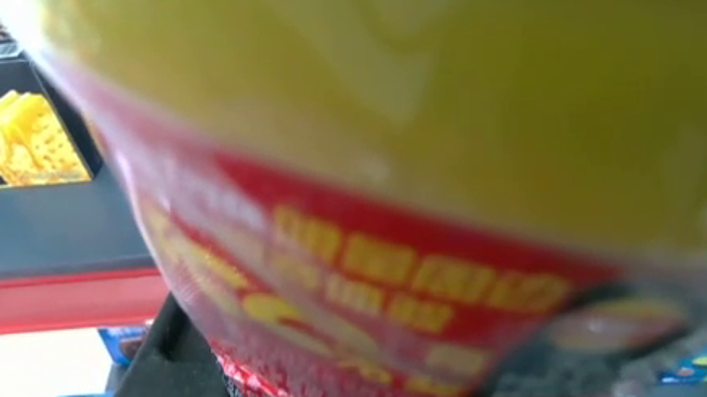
Between the point at (x=23, y=174) and the point at (x=149, y=281), what's the distance, in centimetres?
14.1

How much distance separates the camera from the point at (x=17, y=320), in centimetres?
33.9

Find the depth of the point at (x=149, y=281). In centimetres, please.
32.9

The point at (x=31, y=187) is how far from the camera, in centimetres?
38.0

The point at (x=60, y=175) — depth, in centimetres?
37.6

Camera distance of the point at (x=15, y=112), in centimetres?
33.8

From the point at (x=98, y=179), how far is the point at (x=60, y=175), in centimetres?
2.7

